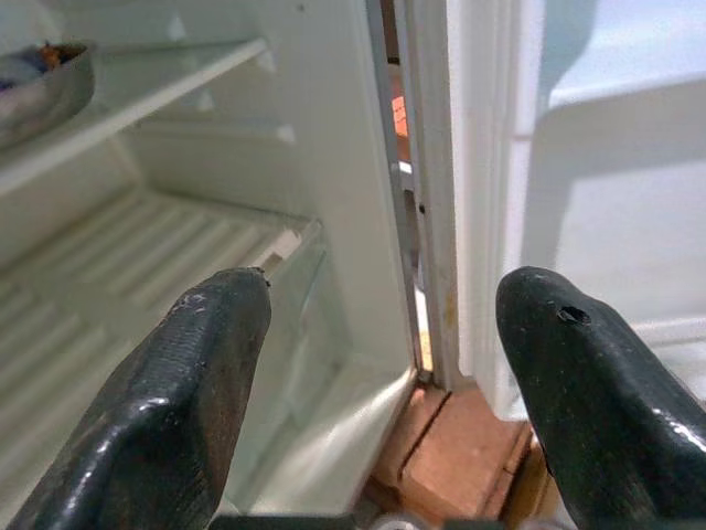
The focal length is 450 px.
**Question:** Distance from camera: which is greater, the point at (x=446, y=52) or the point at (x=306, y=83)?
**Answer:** the point at (x=306, y=83)

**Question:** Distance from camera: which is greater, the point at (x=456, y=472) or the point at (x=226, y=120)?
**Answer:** the point at (x=456, y=472)

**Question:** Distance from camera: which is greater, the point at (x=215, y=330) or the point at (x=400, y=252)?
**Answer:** the point at (x=400, y=252)

